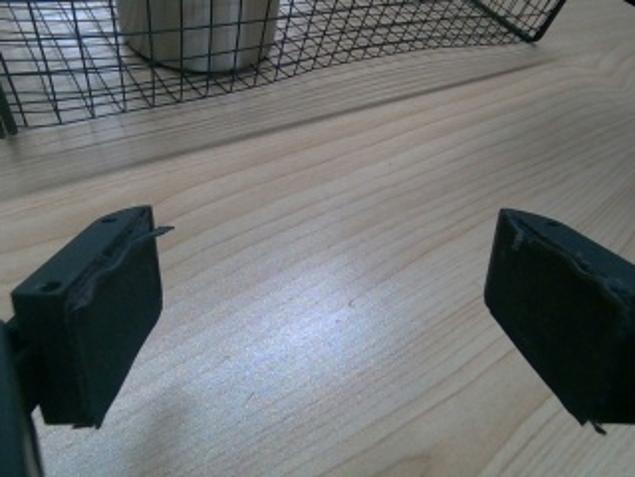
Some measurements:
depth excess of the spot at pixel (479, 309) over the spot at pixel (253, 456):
50 mm
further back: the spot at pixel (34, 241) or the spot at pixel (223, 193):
the spot at pixel (223, 193)
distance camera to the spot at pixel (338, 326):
156 mm
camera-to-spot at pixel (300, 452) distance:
128 mm
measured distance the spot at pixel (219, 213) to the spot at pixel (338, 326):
67 mm
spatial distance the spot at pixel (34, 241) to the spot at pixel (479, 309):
170 mm
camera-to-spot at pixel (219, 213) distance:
176 mm
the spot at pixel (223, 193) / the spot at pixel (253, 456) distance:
103 mm
